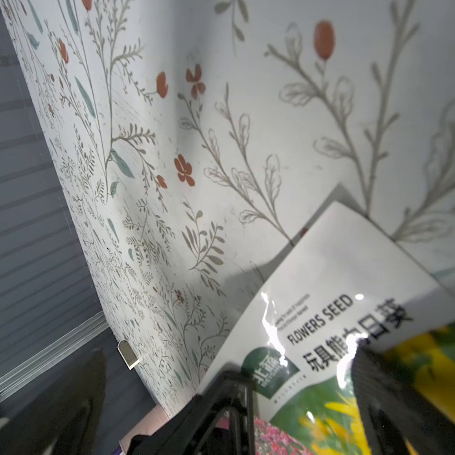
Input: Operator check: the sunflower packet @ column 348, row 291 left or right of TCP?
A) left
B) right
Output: B
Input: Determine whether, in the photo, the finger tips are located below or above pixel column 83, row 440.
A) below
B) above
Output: B
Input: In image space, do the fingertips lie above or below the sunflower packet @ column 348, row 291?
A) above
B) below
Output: B
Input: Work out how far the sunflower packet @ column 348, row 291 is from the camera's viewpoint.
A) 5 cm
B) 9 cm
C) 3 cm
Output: B
